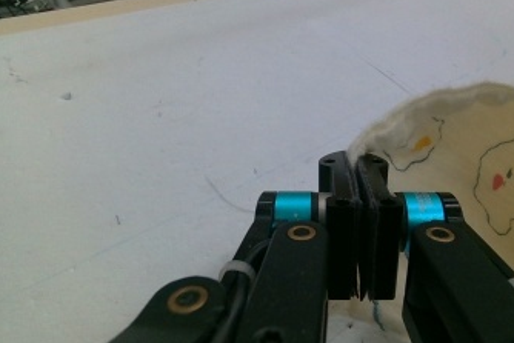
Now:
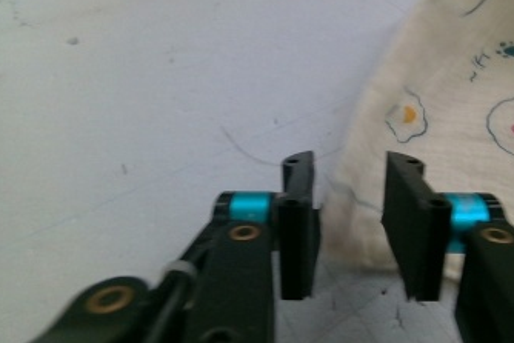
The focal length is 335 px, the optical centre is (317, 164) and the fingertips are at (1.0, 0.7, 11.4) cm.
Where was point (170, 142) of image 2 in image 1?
[159, 193]
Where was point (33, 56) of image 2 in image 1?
[29, 111]
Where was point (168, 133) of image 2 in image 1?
[158, 184]
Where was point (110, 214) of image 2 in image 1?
[105, 263]
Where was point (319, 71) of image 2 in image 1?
[294, 123]
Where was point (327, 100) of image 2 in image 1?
[300, 151]
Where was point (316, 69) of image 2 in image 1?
[291, 122]
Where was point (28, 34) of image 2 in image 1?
[24, 90]
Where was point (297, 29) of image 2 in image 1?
[275, 83]
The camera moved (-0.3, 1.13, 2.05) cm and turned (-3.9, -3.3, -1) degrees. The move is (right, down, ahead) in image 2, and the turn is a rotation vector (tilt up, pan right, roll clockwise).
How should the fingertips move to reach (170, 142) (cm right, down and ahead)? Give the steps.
Match in image 1: (159, 193)
Lens distortion: small
Without the rotation = (159, 193) rotated by (3.9, 3.3, 1) degrees = (182, 167)
Shift in y = 167 - 142 = 25 px
Pixels from centre = 167 - 164 = 3 px
Depth = (focal length × move down - pixels from centre × move ahead) / shift = (335 × 1.13 - 3 × 2.05) / 25 = (378.55 - 6.15) / 25 = 372.4 / 25 = 14.9 cm
Right of the camera = (x - centre x) × depth / focal length = (170 - 317) × 14.9 / 335 = -6.5 cm
Down from the camera = (y - centre y) × depth / focal length = (142 - 164) × 14.9 / 335 = -1.0 cm
From the fingertips = (right, down, depth) - fingertips = (-6.5, -1.0, 14.9) - (1.0, 0.7, 11.4) = (-7.5, -1.7, 3.5) cm
If I closed now, would that point be between the fingertips? no
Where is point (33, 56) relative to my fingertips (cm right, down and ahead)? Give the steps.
Match in image 1: (29, 111)
Lens distortion: small
Without the rotation = (29, 111) rotated by (3.9, 3.3, 1) degrees = (59, 86)
Shift in y = 86 - 56 = 30 px
Pixels from centre = 86 - 164 = -78 px
Depth = (focal length × move down - pixels from centre × move ahead) / shift = (335 × 1.13 - (-78) × 2.05) / 30 = (378.55 - (-159.9)) / 30 = 538.45 / 30 = 17.9 cm
Right of the camera ≈ -15.3 cm
Down from the camera ≈ -5.9 cm
From the fingertips = (right, down, depth) - fingertips = (-15.3, -5.9, 17.9) - (1.0, 0.7, 11.4) = (-16.3, -6.6, 6.5) cm
If I closed now, would that point be between the fingertips? no
